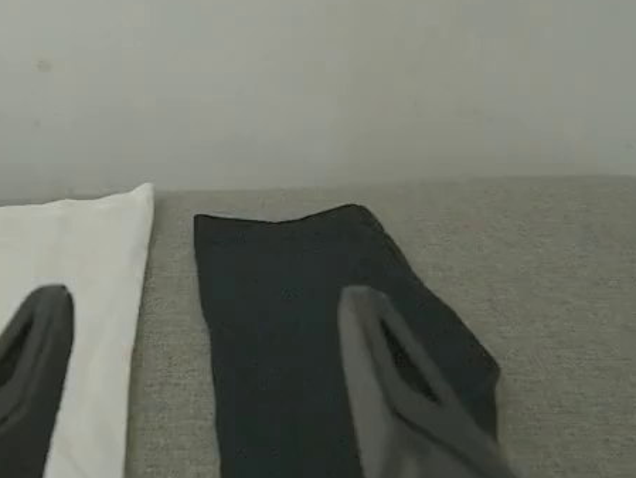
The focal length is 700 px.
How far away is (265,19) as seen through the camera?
0.475 m

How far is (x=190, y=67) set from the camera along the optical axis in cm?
49.3

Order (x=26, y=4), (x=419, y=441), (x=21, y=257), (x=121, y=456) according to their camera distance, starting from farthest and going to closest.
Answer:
(x=26, y=4) > (x=21, y=257) > (x=121, y=456) > (x=419, y=441)

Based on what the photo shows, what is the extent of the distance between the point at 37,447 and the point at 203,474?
178 millimetres

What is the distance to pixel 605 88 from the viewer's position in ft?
1.742

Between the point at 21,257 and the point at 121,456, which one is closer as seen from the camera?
the point at 121,456

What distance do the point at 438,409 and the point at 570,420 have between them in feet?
0.716

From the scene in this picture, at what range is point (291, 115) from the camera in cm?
52.4

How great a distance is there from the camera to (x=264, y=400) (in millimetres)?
273

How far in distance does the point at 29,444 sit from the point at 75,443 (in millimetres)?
188

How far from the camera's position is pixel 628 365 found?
0.312 metres

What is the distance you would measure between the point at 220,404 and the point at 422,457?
0.203 m

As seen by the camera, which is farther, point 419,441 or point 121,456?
point 121,456

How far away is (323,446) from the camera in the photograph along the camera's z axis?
0.256 metres

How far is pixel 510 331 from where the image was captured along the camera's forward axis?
0.325 m

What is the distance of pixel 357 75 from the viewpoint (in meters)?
0.509

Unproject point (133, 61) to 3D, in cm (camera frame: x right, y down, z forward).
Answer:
(-13.2, -12.7, 48.6)

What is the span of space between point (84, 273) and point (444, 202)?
21.0 centimetres

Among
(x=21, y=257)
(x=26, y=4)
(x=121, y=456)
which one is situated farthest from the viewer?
(x=26, y=4)

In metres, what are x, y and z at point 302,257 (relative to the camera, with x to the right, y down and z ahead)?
(-0.008, 0.009, 0.349)

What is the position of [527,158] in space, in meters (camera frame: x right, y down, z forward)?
(0.157, -0.062, 0.563)

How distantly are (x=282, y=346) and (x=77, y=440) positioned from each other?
9.1 centimetres
